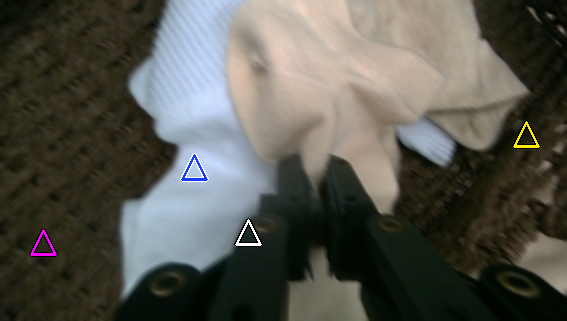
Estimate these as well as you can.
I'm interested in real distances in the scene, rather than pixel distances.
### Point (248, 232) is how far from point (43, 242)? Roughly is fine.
approximately 13cm

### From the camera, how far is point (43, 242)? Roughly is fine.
approximately 14cm

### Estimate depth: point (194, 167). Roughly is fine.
approximately 14cm

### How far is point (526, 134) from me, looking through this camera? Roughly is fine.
approximately 17cm

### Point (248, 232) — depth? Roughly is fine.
approximately 7cm

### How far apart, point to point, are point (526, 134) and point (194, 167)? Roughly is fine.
approximately 19cm

